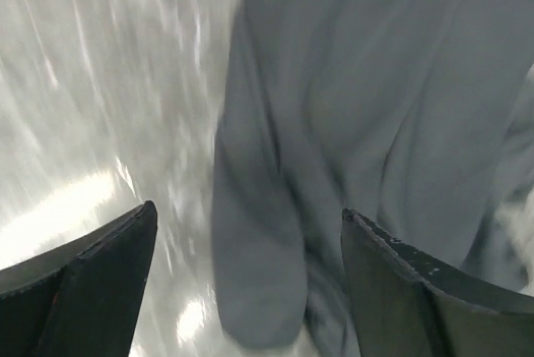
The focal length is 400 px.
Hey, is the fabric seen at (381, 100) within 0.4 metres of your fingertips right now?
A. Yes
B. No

A.

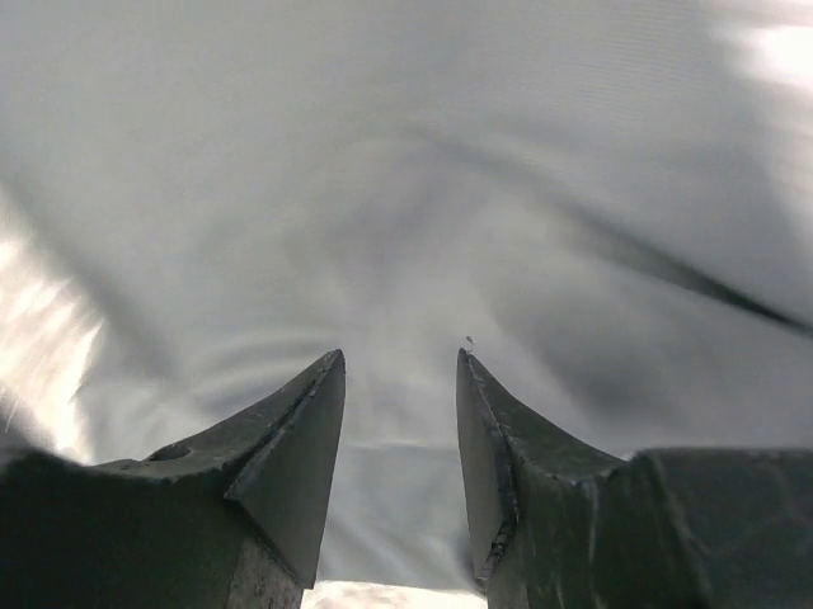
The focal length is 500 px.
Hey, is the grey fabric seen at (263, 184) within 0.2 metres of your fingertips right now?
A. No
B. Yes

B.

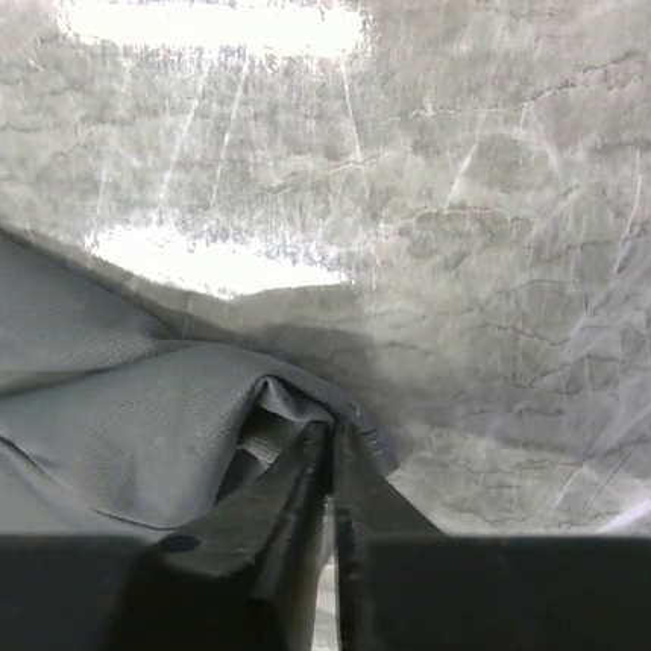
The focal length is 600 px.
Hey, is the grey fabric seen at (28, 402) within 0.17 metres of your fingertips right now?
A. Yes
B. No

A.

